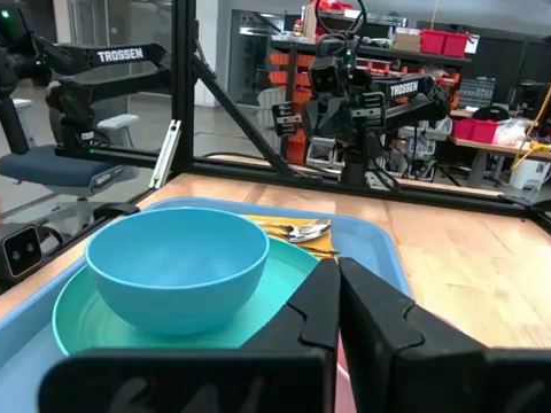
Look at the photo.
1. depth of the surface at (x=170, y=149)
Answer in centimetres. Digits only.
73.2
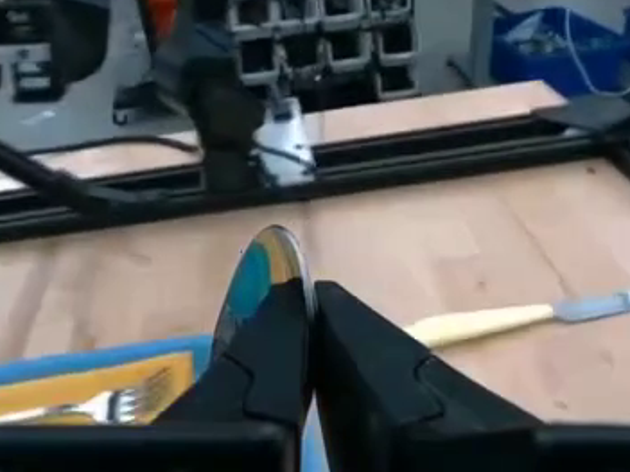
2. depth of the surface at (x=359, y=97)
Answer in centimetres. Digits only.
224.6
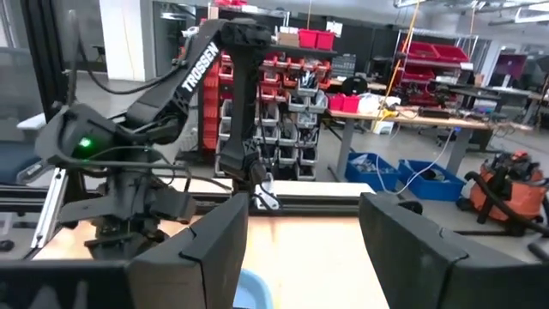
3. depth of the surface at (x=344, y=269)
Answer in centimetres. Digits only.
51.1
